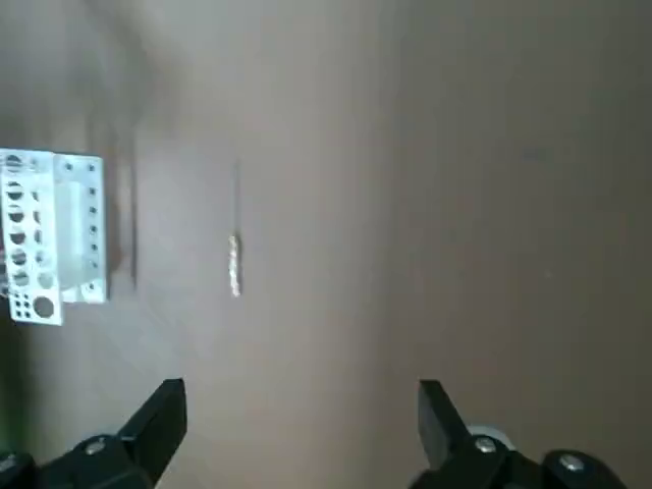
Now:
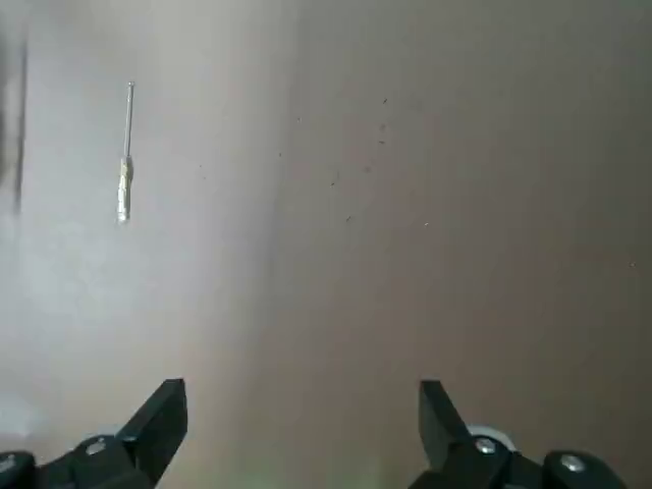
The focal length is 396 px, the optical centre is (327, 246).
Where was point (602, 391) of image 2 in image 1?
out of view
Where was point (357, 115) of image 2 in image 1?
[467, 171]
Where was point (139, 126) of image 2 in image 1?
[245, 203]
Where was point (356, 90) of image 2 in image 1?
[465, 145]
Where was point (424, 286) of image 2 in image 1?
[549, 339]
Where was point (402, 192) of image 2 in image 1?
[521, 245]
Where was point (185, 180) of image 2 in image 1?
[295, 252]
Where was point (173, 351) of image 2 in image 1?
[293, 418]
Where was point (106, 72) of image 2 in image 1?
[210, 154]
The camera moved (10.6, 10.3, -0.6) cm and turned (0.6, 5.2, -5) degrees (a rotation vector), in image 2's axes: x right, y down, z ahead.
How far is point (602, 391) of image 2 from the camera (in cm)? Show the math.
Same point in image 1: out of view, so can't triangulate
Depth ≈ 60.4 cm
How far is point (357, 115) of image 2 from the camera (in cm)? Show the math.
Same point in image 1: (467, 171)
Lens distortion: small
With the camera's turn undone = (467, 171) rotated by (-0.6, -5.2, 5) degrees = (433, 188)
Shift in x = 433 - 357 = 76 px
Pixels from centre = 433 - 327 = 106 px
Depth = (focal length × move right - pixels from centre × move ahead) / shift = (396 × 10.6 - 106 × (-0.6)) / 76 = (4197.6 - (-63.6)) / 76 = 4261.2 / 76 = 56.1 cm
